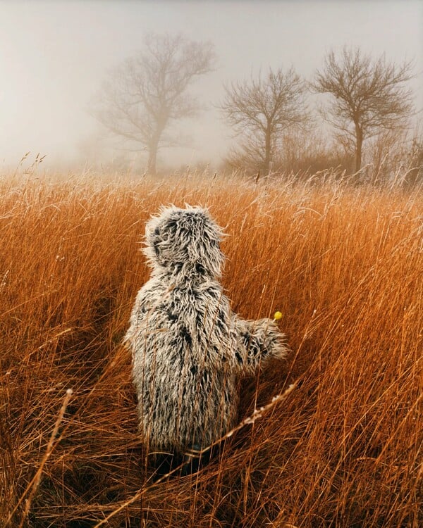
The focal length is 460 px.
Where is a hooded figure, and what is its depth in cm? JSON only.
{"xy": [190, 337], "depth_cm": 264.1}
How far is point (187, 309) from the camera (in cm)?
266.9
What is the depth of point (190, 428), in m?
2.587
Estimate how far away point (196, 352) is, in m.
2.611
